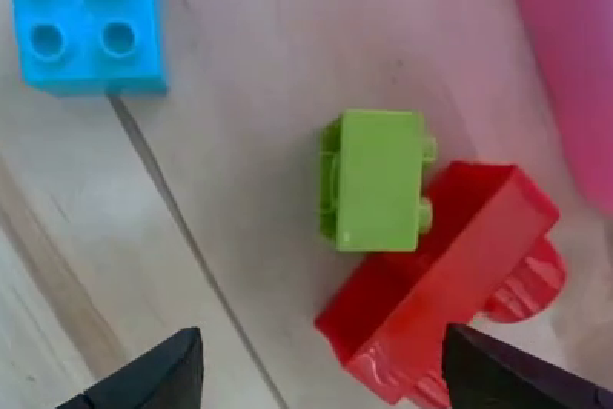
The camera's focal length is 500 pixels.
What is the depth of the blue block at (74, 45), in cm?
11.4
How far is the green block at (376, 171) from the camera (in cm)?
11.3
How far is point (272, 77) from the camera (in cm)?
14.0
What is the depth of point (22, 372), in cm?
14.6
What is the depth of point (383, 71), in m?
0.143
